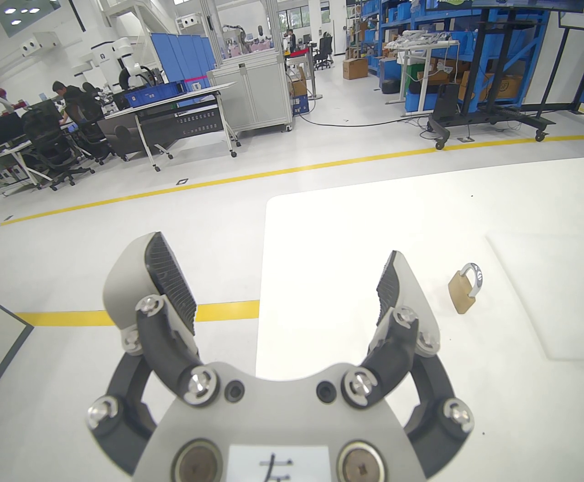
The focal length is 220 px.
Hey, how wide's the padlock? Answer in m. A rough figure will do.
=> 0.04
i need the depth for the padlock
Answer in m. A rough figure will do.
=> 0.25
